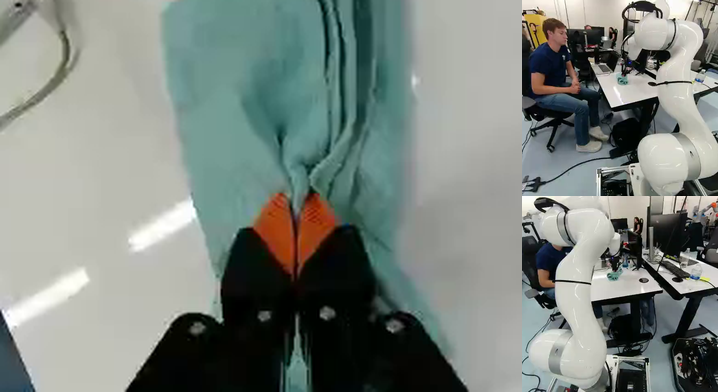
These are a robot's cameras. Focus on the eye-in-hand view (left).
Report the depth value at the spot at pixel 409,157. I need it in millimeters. Around 212 millimetres.
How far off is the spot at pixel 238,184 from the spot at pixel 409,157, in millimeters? The distance is about 85 millimetres.
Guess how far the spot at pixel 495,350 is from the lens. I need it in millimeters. Around 210 millimetres.
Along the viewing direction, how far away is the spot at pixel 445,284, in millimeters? About 215 millimetres.
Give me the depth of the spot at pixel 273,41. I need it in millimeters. It's about 191 millimetres away.
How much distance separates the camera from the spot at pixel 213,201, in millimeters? Approximately 207 millimetres.
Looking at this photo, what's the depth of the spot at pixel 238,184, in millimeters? Approximately 200 millimetres.
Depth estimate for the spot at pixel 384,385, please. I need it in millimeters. 124 millimetres or so.
